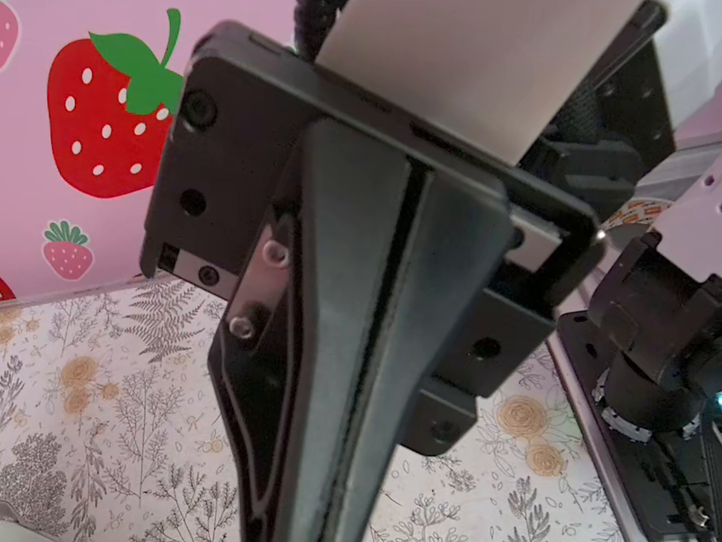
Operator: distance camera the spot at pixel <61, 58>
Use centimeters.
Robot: 55.1 centimeters.
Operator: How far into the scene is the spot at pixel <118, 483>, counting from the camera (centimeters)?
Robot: 47.0 centimeters.
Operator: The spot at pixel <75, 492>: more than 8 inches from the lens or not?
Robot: Yes.
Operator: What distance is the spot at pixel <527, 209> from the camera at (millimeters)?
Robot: 145 millimeters.
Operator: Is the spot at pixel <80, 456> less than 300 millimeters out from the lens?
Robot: No.
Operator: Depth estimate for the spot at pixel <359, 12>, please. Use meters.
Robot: 0.126 meters.
